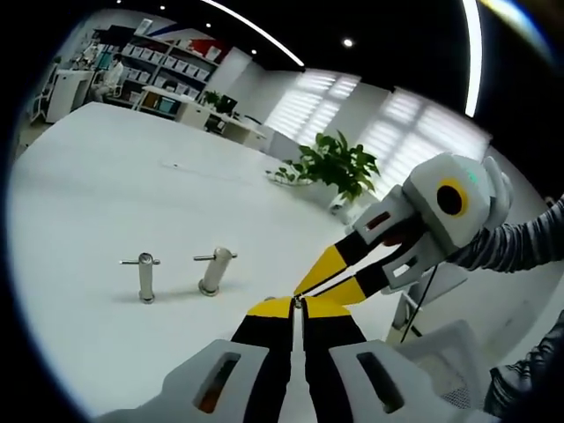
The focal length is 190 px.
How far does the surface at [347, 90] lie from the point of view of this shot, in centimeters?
278.4

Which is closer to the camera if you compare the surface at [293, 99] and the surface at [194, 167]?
surface at [194, 167]

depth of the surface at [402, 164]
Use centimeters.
213.5

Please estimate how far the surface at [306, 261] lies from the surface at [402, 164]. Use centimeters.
237.5

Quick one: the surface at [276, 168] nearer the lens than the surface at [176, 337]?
No.

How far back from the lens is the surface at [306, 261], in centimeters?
39.6

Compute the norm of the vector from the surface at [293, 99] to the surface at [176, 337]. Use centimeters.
440.8

